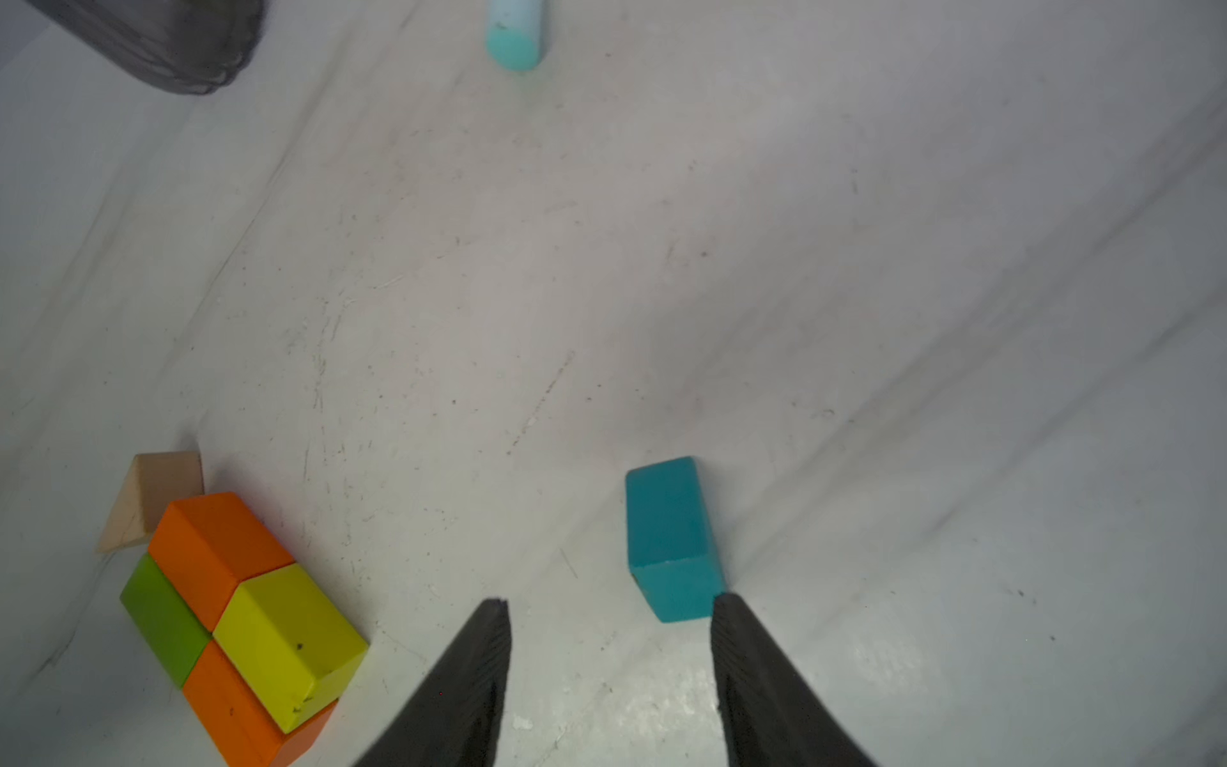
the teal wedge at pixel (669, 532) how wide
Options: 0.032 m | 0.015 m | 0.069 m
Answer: 0.032 m
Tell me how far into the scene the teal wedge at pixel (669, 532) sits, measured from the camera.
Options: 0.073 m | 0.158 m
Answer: 0.158 m
